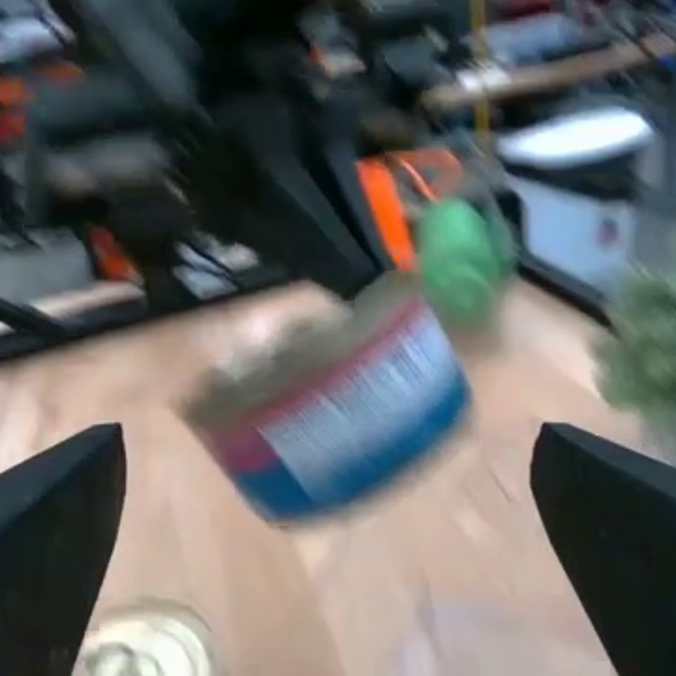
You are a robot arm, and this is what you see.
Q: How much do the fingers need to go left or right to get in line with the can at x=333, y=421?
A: I'd say 0.2 inches right.
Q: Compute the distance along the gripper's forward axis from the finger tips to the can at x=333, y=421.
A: 1.5 inches more.
